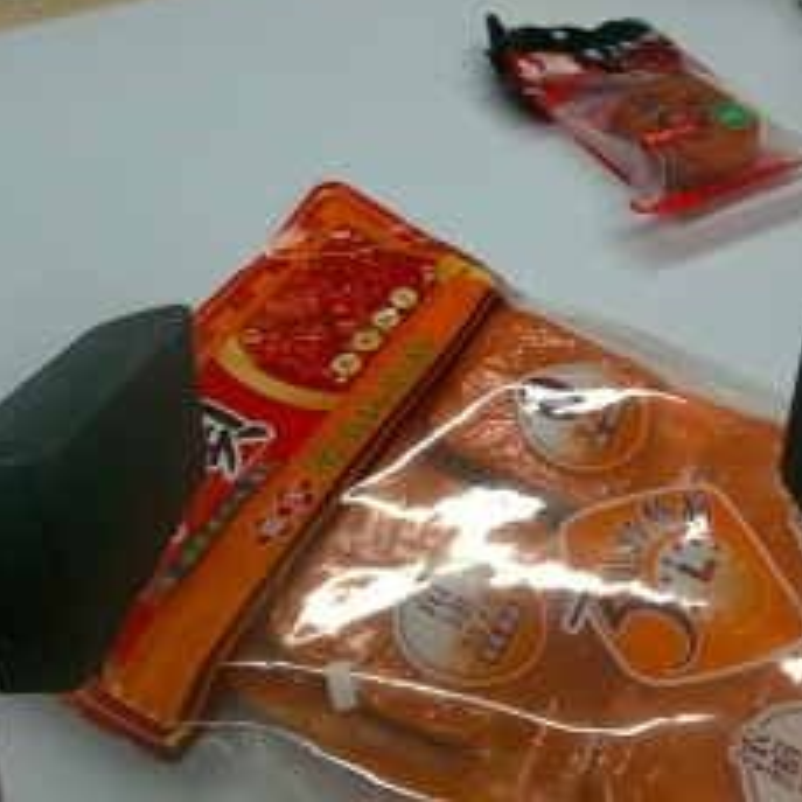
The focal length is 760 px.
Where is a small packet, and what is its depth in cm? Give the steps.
Position in the image: (611, 78)
Opposite edges: (487, 28), (761, 184)
Size in the image = √((761 − 487)² + (184 − 28)²) = 315 px
True size ≈ 14.4 cm
Depth = focal length × true size ÷ size in the image = 760 × 14.4 ÷ 315 = 34.7 cm
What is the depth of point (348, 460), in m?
0.21
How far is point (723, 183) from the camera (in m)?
0.30
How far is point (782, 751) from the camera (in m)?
0.15
